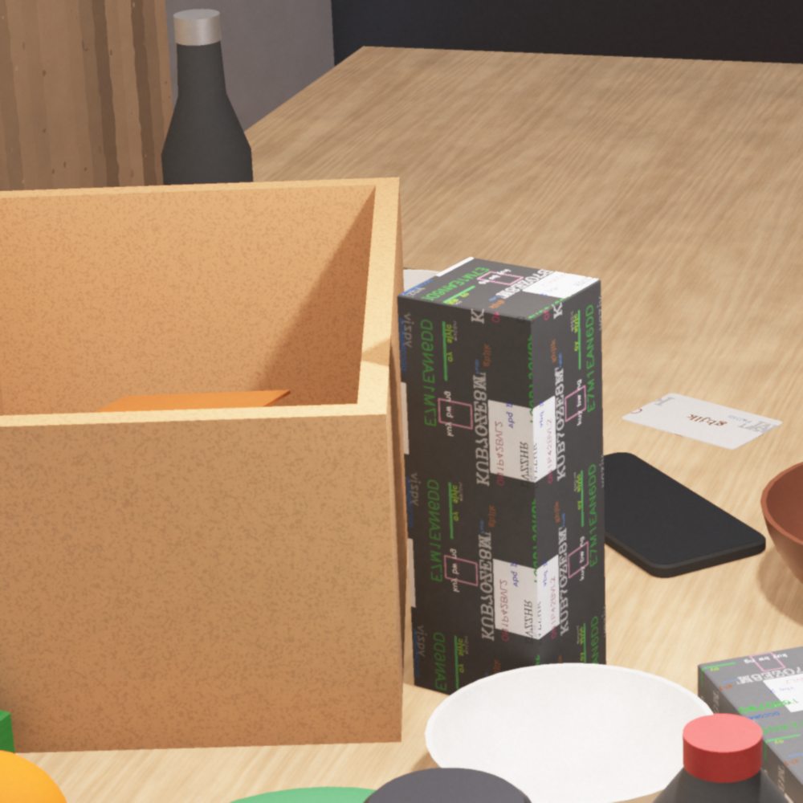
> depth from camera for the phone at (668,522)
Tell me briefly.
From the lens, the phone at (668,522) is about 1.47 m away.
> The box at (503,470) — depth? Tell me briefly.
In this image, the depth of the box at (503,470) is roughly 1.24 m.
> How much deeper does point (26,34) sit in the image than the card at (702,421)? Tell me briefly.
Depth-wise, point (26,34) exceeds the card at (702,421) by 0.73 m.
